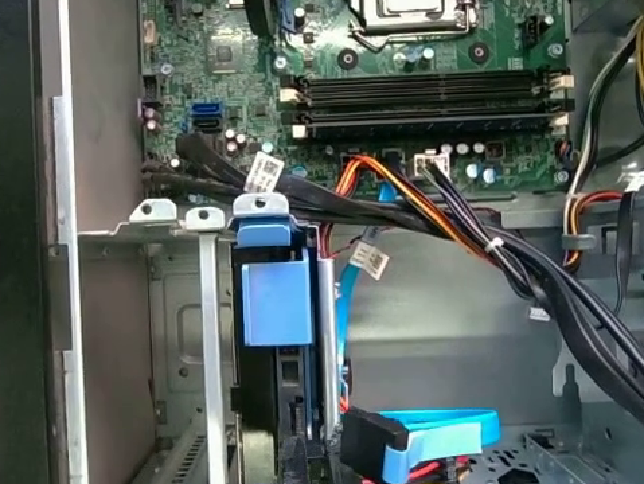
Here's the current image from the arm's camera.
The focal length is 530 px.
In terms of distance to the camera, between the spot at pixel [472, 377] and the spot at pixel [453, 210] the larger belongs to the spot at pixel [472, 377].
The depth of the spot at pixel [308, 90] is 29.8 centimetres.
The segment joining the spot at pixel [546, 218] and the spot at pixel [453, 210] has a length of 9.1 centimetres.
